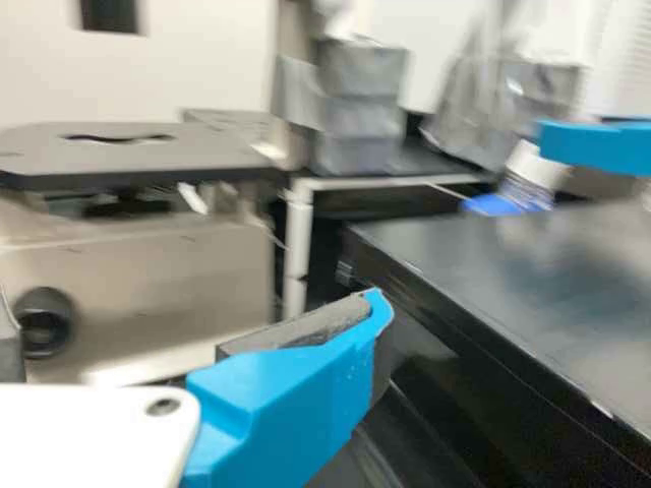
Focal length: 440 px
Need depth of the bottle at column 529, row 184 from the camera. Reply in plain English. The bottle at column 529, row 184 appears at a camera distance of 386 millimetres.
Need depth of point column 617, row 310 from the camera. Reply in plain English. Point column 617, row 310 appears at a camera distance of 207 millimetres.
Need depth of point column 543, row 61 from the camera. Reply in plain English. Point column 543, row 61 appears at a camera distance of 433 millimetres.
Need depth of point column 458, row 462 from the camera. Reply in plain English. Point column 458, row 462 appears at a camera distance of 231 millimetres.
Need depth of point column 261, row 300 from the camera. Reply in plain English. Point column 261, row 300 appears at a camera distance of 395 millimetres.
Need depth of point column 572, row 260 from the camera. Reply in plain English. Point column 572, row 260 appears at a camera distance of 261 millimetres.
